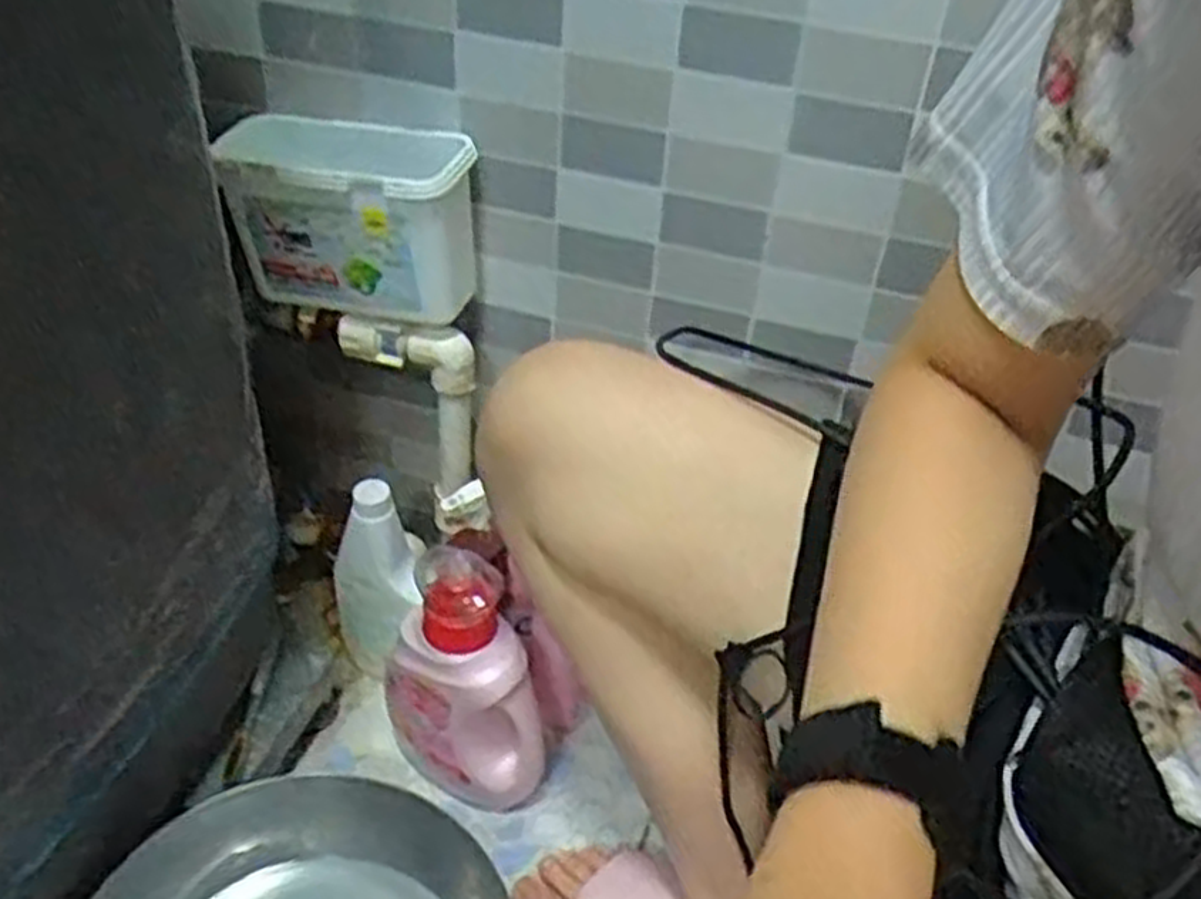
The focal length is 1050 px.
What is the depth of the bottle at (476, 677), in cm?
79.9
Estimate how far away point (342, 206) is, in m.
0.710
